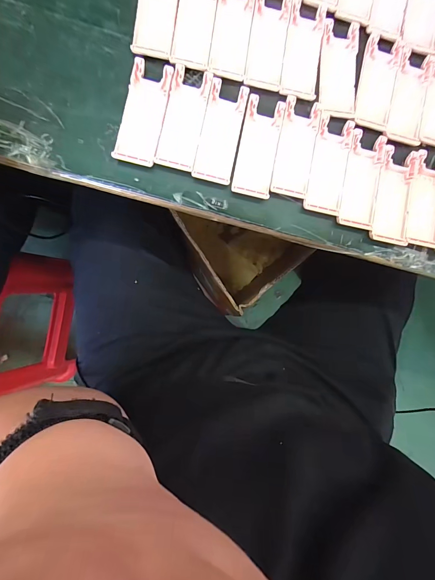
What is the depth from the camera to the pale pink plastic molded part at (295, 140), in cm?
31.2
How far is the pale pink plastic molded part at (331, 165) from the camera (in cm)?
31.5
